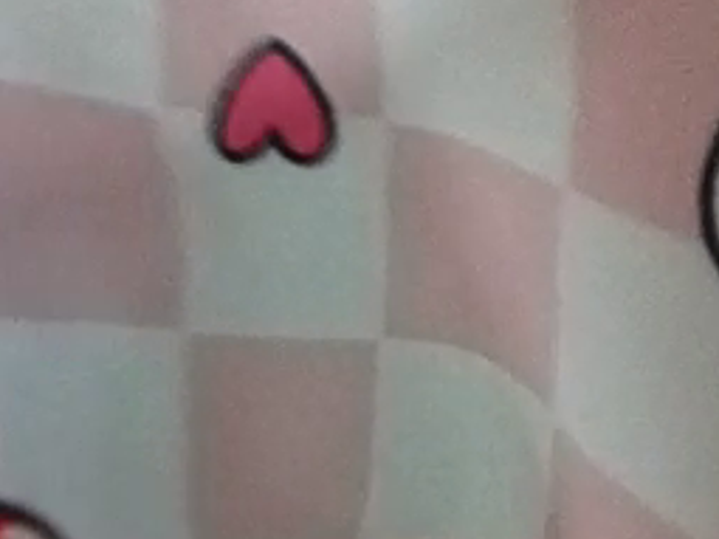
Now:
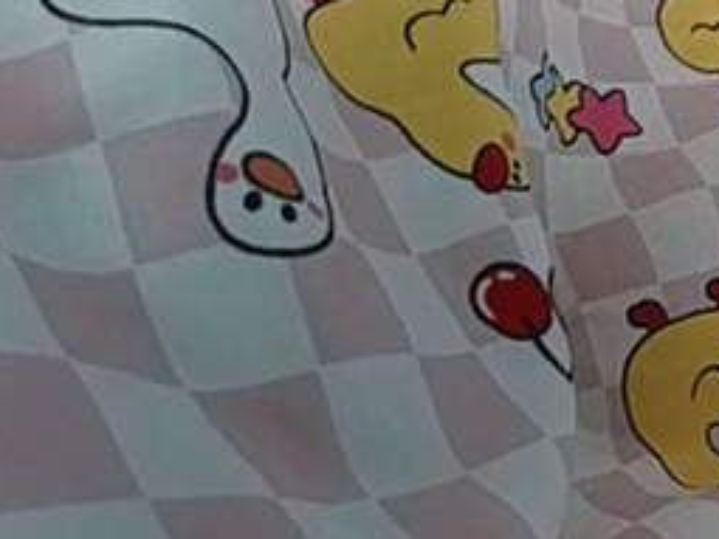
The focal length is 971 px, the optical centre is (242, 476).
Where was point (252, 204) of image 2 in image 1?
moved
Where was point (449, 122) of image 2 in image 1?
out of view
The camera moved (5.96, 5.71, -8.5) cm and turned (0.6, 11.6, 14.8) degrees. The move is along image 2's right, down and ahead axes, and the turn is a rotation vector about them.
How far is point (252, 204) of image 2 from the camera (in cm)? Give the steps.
In image 1: it moved, so can't triangulate
Estimated depth ≈ 12.7 cm
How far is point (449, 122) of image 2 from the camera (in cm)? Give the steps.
In image 1: out of view, so can't triangulate
Estimated depth ≈ 16.2 cm
